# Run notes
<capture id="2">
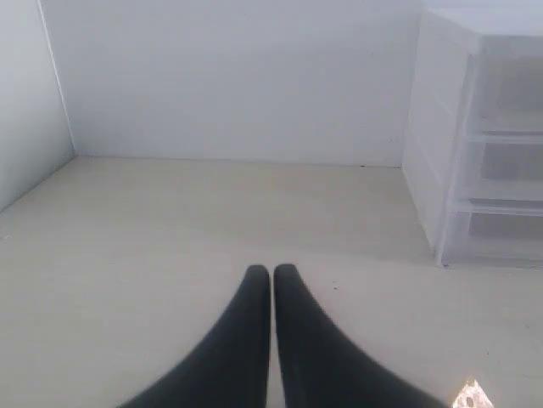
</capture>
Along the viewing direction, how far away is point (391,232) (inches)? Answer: It's roughly 20.3 inches from the lens.
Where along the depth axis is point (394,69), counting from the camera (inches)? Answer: It's 24.2 inches away.
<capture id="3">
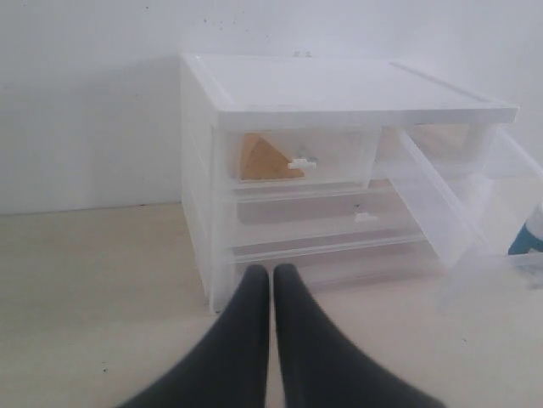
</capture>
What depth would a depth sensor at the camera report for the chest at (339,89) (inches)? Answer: Close to 18.7 inches.
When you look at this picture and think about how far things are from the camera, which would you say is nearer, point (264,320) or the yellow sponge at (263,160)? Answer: That would be point (264,320).
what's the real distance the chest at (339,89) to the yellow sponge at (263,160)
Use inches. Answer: I'd say 5.2 inches.
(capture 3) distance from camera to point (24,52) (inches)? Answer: It's 20.7 inches away.
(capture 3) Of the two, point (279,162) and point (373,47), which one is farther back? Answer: Farther: point (373,47)
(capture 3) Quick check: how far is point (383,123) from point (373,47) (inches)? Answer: I get 11.3 inches.
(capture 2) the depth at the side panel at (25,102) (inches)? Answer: 25.4 inches, roughly.
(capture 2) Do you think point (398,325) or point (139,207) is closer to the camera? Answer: Point (398,325) sits closer.
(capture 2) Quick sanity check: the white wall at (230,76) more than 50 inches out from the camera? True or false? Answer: False
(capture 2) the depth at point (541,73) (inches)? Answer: I'd say 14.5 inches.
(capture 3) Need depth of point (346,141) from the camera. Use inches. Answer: Somewhere near 17.3 inches.
